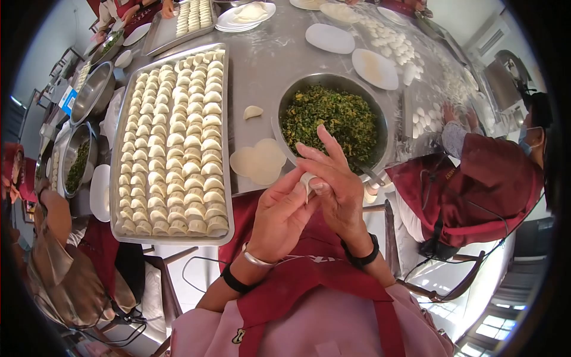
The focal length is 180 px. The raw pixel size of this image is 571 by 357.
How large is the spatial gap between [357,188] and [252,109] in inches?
12.90

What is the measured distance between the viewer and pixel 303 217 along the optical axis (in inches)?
10.14

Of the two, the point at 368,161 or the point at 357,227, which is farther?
the point at 368,161

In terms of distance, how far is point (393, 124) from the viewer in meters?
0.49

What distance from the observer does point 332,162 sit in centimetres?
23.0

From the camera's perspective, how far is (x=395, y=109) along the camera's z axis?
498mm

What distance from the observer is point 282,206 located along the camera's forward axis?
22.2 centimetres

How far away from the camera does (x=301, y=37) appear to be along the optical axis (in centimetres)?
54.1

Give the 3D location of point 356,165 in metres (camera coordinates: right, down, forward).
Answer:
(0.176, -0.014, 0.397)

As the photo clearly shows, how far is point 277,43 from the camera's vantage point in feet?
1.72

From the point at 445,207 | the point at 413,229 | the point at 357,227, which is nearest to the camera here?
the point at 357,227

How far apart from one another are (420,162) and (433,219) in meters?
0.25

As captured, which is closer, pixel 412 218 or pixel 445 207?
pixel 445 207

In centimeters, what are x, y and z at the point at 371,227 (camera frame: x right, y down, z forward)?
(62.2, 38.5, 109.4)

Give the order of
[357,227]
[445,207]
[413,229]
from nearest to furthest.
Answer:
[357,227]
[445,207]
[413,229]

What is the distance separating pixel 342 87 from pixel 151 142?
0.55 meters

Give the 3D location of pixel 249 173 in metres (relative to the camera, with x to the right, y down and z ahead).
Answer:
(-0.073, 0.005, 0.430)

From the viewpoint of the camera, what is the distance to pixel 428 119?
499mm

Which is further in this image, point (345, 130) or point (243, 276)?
point (345, 130)

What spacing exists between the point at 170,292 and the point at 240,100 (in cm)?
78.7

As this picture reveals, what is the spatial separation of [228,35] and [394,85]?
2.095 feet

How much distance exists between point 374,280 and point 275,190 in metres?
0.21

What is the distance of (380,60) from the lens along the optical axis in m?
0.51
